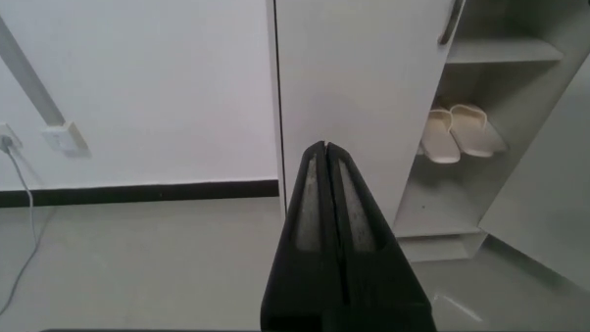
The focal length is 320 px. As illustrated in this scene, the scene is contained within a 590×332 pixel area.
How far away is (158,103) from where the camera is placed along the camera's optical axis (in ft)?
2.979

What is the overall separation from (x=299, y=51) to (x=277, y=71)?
0.149 feet

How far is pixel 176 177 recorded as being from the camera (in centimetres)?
110.5

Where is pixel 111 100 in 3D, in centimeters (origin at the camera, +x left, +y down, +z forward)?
(50.9, -18.2, 89.4)

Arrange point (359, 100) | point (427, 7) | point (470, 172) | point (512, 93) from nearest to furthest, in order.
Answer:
point (427, 7) < point (359, 100) < point (512, 93) < point (470, 172)

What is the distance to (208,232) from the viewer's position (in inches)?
42.29

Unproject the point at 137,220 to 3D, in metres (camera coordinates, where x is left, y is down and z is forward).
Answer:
(0.540, 0.189, 1.107)

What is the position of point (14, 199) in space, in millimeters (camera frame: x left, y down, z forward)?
(983, 117, 1129)

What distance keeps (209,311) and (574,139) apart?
3.143ft

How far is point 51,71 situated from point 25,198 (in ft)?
1.846

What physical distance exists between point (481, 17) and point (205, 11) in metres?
0.667

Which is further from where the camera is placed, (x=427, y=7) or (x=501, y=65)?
(x=501, y=65)

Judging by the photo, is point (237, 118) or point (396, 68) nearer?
point (396, 68)

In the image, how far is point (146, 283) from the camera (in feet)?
3.134

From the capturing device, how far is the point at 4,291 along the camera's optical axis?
3.109 ft

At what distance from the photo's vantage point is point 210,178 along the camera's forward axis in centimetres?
111.6

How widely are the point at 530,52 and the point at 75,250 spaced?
133.9cm

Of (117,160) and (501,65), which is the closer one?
(501,65)

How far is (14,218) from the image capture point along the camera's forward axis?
1.120 metres

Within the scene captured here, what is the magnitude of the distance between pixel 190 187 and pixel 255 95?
1.413 feet

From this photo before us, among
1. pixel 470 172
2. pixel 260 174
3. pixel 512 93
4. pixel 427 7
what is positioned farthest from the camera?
pixel 260 174

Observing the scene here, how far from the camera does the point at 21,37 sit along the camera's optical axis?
2.539 feet

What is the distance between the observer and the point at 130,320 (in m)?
0.883
